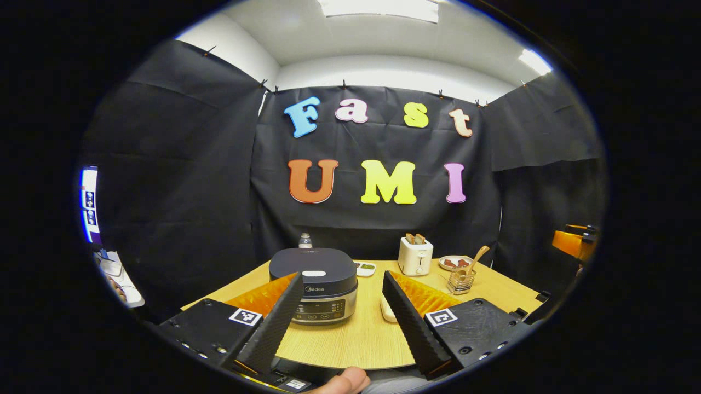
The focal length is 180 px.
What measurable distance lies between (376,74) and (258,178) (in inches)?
52.39

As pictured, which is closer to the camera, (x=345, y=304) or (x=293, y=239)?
(x=345, y=304)

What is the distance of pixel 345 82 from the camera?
3.563ft

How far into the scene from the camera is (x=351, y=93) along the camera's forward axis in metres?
1.07

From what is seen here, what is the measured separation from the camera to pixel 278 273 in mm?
302

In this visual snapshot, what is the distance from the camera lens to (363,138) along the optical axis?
3.500 ft

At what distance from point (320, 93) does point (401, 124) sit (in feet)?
2.16

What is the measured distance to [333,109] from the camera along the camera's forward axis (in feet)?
3.52

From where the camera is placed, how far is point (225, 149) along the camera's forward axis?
0.80 m

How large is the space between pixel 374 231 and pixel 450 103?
4.333 feet

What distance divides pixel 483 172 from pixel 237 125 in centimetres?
173.2

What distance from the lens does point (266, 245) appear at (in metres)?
1.04

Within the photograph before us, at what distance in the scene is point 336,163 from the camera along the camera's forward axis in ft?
3.49

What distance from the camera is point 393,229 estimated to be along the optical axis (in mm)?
1025

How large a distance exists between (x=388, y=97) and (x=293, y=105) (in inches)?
27.57

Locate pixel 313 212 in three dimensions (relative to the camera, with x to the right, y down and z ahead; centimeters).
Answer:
(-22.0, 9.2, 104.5)

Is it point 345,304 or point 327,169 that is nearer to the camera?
point 345,304

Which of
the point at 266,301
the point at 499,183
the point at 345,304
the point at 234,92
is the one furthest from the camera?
the point at 499,183

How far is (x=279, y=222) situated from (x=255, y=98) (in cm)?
103.6

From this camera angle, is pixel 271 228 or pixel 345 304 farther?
pixel 271 228

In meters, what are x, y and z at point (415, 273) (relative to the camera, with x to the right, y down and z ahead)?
(0.284, 0.366, 0.649)

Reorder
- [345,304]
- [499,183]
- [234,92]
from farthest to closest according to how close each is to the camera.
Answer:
[499,183] → [234,92] → [345,304]

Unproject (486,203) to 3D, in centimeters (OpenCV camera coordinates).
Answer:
(98.2, 3.7, 97.9)
